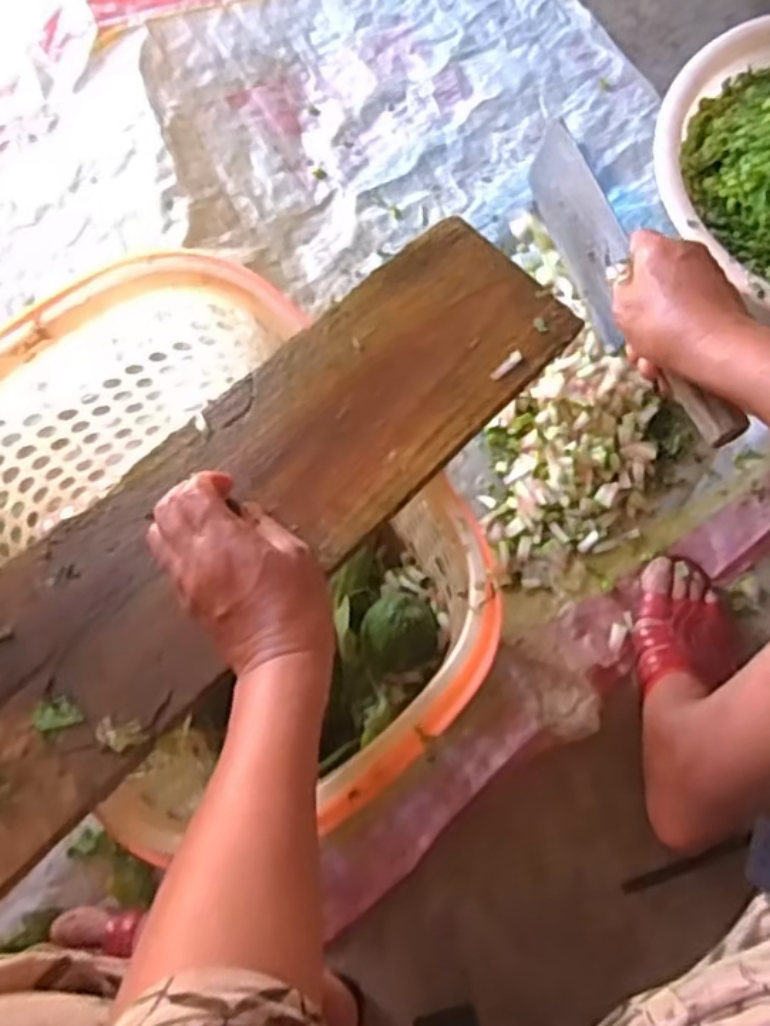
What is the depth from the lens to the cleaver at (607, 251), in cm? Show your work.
Edges: (535, 154), (717, 448)
True size parallel to the image plane: about 23.5 cm
Size in the image = sqrt((717 - 535)^2 + (448 - 154)^2) = 346 px
Focal length: about 860 px
Distance = focal length * true size / size in the image = 860 * 23.5 / 346 = 58.4 cm
